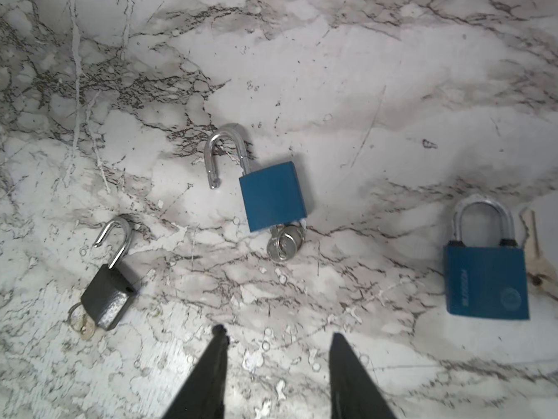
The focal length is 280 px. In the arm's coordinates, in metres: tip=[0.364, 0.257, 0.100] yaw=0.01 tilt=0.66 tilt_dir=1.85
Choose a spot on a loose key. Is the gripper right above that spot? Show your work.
Loose key: pixel (546, 281)
Where the gripper would land: (305, 300)
Error right in the picture ≈ 0.130 m
Error up in the picture ≈ 0.013 m
Picture right, in the arm's axes = (cos(yaw), sin(yaw)) = (cos(0.01), sin(0.01)) = (1.000, 0.010)
Picture up, in the arm's axes = (-sin(yaw), cos(yaw)) = (-0.010, 1.000)
Move = error right × picture right + error up × picture up = 0.130 × (1.000, 0.010) + 0.013 × (-0.010, 1.000) = (0.130, 0.014) m
Target = tip + move = (0.364, 0.257) + (0.130, 0.014) = (0.494, 0.271) m
Length of the move = √(0.130² + 0.014²) = 0.131 m
Lined up (within 0.02 m)? 0.131 ≥ 0.02, so no
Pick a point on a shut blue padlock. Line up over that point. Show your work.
Shut blue padlock: pixel (485, 281)
Where the gripper would land: (305, 300)
Error right in the picture ≈ 0.096 m
Error up in the picture ≈ 0.014 m
Picture right, in the arm's axes = (cos(yaw), sin(yaw)) = (cos(0.01), sin(0.01)) = (1.000, 0.010)
Picture up, in the arm's axes = (-sin(yaw), cos(yaw)) = (-0.010, 1.000)
Move = error right × picture right + error up × picture up = 0.096 × (1.000, 0.010) + 0.014 × (-0.010, 1.000) = (0.096, 0.015) m
Target = tip + move = (0.364, 0.257) + (0.096, 0.015) = (0.460, 0.272) m
Length of the move = √(0.096² + 0.015²) = 0.097 m
Already lined up (within 0.02 m)? 0.097 ≥ 0.02, so no
